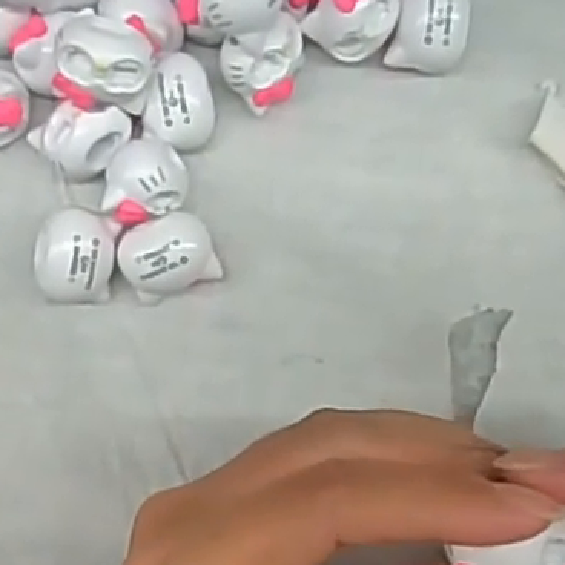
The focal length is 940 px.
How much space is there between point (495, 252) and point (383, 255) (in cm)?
3.2

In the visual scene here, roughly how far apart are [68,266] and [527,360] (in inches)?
5.12

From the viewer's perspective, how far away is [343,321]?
0.27m

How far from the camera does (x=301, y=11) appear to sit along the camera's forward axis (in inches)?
10.77

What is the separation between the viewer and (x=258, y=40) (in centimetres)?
25.6

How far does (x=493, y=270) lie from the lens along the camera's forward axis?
10.68 inches

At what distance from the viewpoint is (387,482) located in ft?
0.55

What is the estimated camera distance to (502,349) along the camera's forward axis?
26.9 cm

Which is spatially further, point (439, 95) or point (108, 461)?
point (439, 95)

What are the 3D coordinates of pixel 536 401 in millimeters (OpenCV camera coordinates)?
(71, 34, 265)

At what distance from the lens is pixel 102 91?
0.809 feet

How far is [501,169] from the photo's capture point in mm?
278

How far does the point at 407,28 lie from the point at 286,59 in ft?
0.12

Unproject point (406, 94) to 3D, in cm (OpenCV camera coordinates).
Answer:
(3.6, -5.5, 28.3)

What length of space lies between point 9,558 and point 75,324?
0.217 ft

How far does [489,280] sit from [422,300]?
0.066ft

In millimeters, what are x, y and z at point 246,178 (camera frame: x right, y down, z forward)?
(-10, -29, 273)

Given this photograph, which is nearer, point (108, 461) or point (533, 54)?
point (108, 461)

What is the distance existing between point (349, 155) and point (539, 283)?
0.07 m

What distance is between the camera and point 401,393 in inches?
10.30
